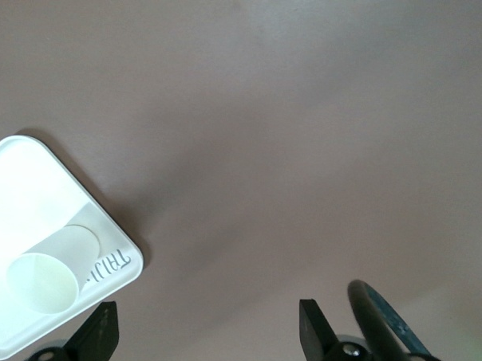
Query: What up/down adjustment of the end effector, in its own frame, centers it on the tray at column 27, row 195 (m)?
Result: 0.032 up
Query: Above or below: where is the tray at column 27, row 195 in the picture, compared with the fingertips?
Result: above
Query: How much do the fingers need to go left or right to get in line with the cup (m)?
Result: 0.193 left
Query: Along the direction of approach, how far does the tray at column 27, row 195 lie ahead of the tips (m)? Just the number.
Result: 0.209
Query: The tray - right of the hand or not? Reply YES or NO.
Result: NO
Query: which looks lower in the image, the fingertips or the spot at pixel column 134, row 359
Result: the spot at pixel column 134, row 359
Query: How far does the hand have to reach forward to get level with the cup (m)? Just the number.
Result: 0.178
